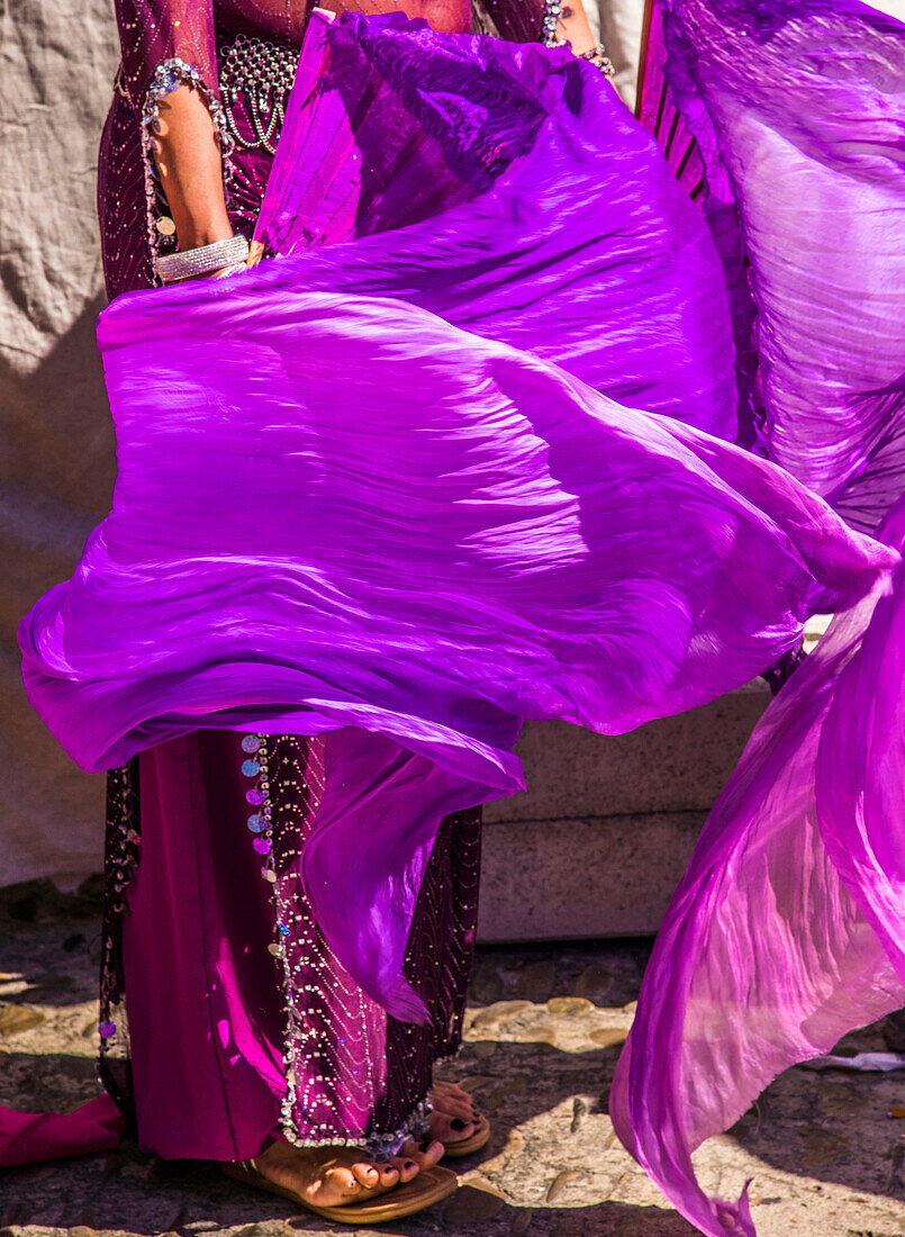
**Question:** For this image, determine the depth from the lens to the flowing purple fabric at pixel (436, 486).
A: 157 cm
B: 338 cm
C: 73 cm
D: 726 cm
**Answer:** A

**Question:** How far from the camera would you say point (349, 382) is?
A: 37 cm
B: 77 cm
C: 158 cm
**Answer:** C

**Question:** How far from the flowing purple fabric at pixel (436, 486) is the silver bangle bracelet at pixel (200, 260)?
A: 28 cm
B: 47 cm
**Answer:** A

